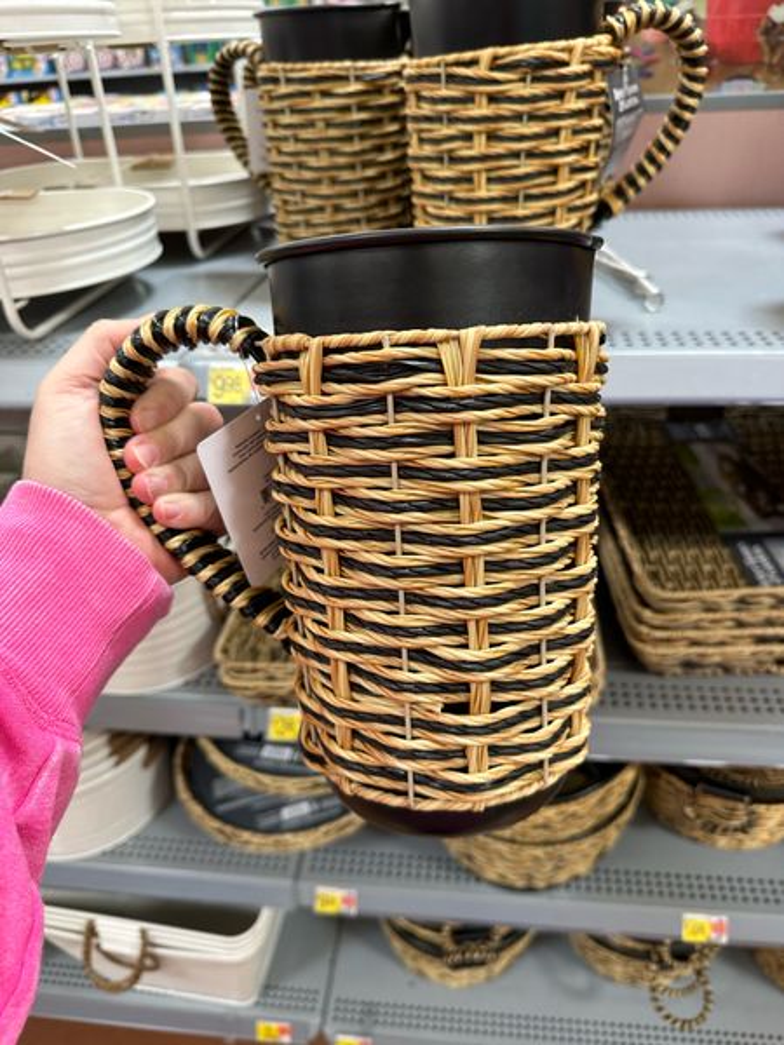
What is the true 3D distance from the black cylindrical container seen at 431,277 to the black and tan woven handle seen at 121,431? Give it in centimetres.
16.8

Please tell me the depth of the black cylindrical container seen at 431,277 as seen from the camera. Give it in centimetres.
41.1

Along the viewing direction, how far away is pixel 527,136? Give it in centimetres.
56.9

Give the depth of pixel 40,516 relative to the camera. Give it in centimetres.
52.7

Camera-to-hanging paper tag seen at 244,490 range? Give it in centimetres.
51.3

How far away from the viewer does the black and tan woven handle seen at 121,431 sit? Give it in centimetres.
50.7

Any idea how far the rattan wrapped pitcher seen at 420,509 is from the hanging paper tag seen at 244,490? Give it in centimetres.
11.4

